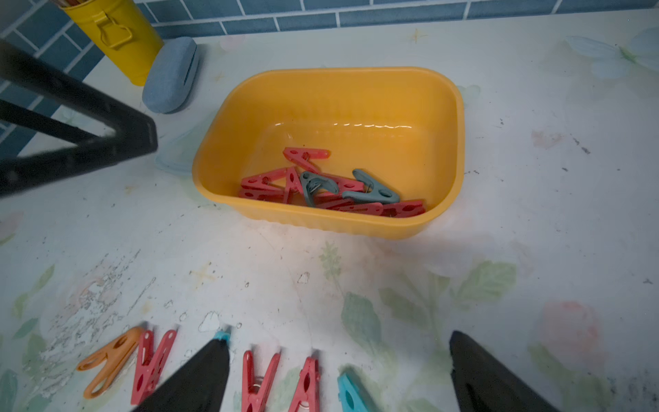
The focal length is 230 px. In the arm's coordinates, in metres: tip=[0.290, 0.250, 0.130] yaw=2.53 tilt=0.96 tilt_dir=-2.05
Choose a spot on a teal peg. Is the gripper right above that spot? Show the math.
Teal peg: at (348, 392)
Spot straight below the gripper: (359, 345)
Error right in the image: about -0.010 m
Error up in the image: about -0.030 m
Image right, in the arm's axes = (cos(yaw), sin(yaw)) = (cos(2.53), sin(2.53)) = (-0.819, 0.574)
Image up, in the arm's axes = (-sin(yaw), cos(yaw)) = (-0.574, -0.819)
Move = error right * image right + error up * image up = -0.010 * (-0.819, 0.574) + (-0.030) * (-0.574, -0.819) = (0.025, 0.019) m
Target = tip + move = (0.290, 0.250) + (0.025, 0.019) = (0.315, 0.269) m
Distance to move = sqrt(0.025^2 + 0.019^2) = 0.031 m
Lined up (within 0.02 m)? 0.031 >= 0.02, so no
